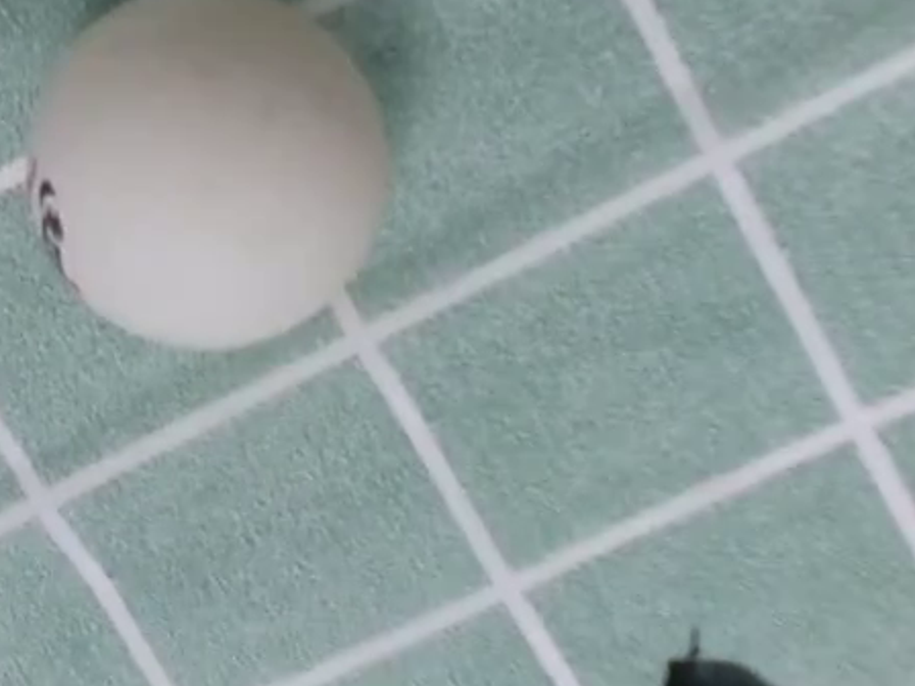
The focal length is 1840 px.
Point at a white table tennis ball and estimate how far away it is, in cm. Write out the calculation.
Location: (205, 156)
Endpoints: (31, 167), (387, 167)
Apparent span = 387 - 31 = 356 px
Actual span: about 3.7 cm
Depth = focal length * actual span / apparent span = 1840 * 3.7 / 356 = 19.1 cm
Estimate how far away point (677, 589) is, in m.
0.235
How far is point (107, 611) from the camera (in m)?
0.244
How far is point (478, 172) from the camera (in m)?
0.220
